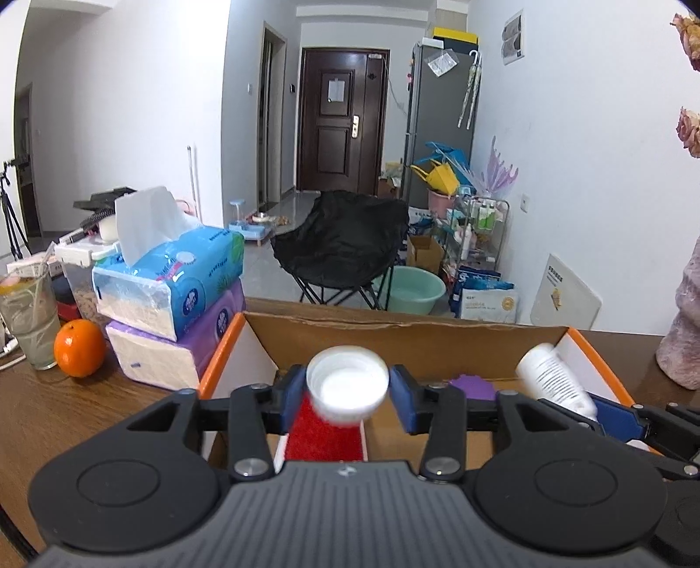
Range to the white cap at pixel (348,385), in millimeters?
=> That's 142 mm.
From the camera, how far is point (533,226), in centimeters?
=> The depth is 136.7 cm.
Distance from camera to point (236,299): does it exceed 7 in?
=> yes
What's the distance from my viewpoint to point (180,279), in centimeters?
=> 23.0 cm or so.
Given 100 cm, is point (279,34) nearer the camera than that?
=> no
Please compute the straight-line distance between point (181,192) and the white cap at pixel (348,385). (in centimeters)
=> My estimate is 270.9 cm.
